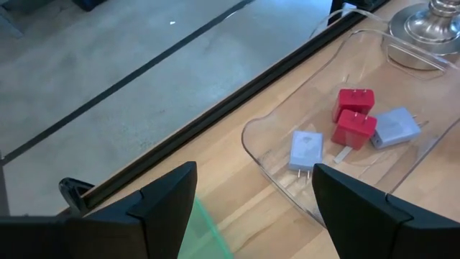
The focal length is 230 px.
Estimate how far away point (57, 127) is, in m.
1.641
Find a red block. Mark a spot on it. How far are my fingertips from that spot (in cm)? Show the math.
Where the fingertips would meet: pixel (253, 172), depth ≈ 11.0 cm
Red block: pixel (355, 129), depth ≈ 31.5 cm
Ahead = object depth - fingertip depth = 31.5 - 11.0 = 20.5 cm
Right of the fingertips ≈ 15.8 cm
Down from the fingertips ≈ -2.3 cm
Straight-line distance = sqrt(ahead^2 + right^2 + down^2) = sqrt(20.5^2 + 15.8^2 + (-2.3)^2) = 26.0 cm
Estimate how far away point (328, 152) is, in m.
0.364
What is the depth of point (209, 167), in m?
0.390
